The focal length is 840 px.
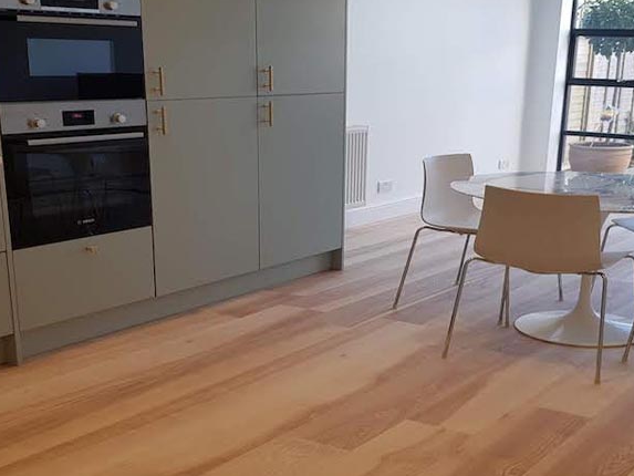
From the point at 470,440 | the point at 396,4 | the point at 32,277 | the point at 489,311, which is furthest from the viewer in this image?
the point at 396,4

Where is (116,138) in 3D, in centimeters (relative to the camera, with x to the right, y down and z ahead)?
(-83, -41, 364)

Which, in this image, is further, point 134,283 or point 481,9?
point 481,9

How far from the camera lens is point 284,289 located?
456cm

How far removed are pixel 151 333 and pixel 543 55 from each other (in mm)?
5514

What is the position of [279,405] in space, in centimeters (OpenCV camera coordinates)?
(-13, 61, 307)

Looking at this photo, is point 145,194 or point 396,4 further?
point 396,4

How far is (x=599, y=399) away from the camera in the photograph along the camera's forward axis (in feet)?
10.1

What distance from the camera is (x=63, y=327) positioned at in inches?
145

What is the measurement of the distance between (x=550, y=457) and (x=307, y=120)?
2.41 m

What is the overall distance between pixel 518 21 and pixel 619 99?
126 cm

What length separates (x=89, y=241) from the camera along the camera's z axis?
3632mm

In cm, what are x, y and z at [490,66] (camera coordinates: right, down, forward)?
(155, -152, 743)

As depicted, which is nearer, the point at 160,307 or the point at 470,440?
the point at 470,440

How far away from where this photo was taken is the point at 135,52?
3.64 m

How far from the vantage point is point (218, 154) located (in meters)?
4.06

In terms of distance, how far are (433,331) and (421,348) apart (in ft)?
0.78

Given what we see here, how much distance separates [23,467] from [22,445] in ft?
0.53

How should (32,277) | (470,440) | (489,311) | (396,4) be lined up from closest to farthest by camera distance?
(470,440) → (32,277) → (489,311) → (396,4)

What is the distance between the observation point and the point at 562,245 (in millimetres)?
3169

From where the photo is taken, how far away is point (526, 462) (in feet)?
8.56

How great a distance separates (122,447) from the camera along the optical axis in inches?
109

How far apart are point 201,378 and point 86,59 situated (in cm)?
135
